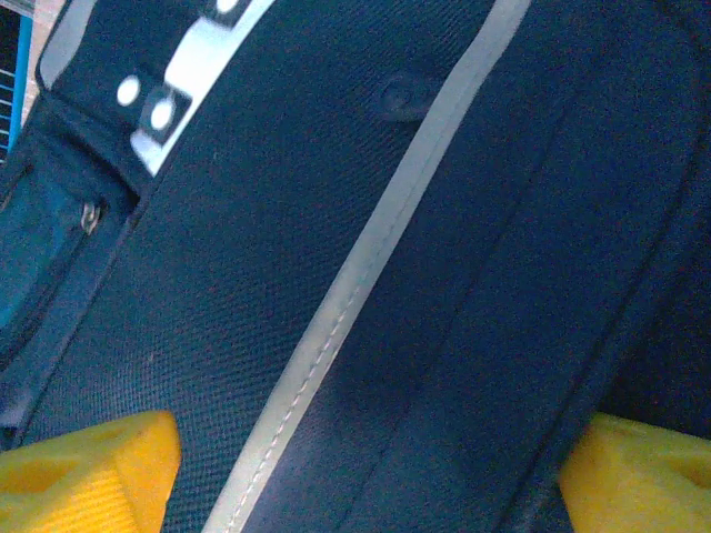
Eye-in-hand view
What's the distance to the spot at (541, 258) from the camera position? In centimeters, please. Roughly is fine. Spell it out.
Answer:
nine centimetres
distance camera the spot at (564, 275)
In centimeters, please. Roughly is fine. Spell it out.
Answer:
nine centimetres
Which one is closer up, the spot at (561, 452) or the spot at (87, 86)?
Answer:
the spot at (561, 452)
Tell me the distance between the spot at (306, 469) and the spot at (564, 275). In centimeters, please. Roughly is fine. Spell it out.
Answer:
seven centimetres
